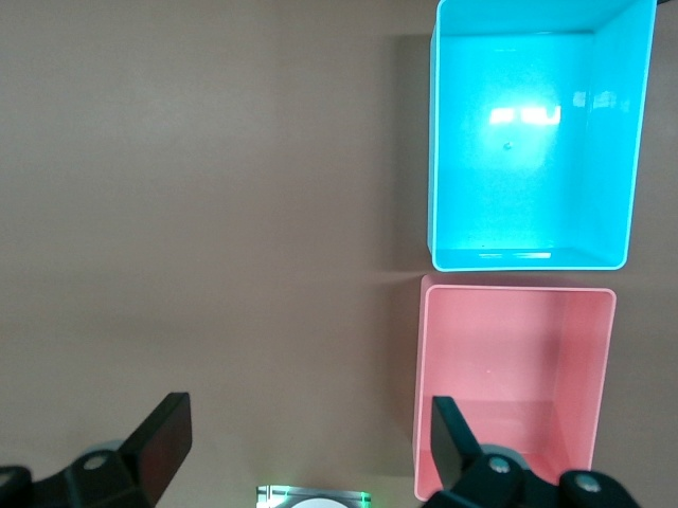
The camera depth at the spot at (x=426, y=116) is 0.58m.
The photo places the spot at (x=78, y=294) at a depth of 0.65m.
For the spot at (x=469, y=110) versus the spot at (x=102, y=406), closer to the camera is the spot at (x=469, y=110).
The vector from the spot at (x=426, y=116) to the spot at (x=343, y=370) has a length of 0.40m.
The depth of the spot at (x=343, y=370) is 0.65m.
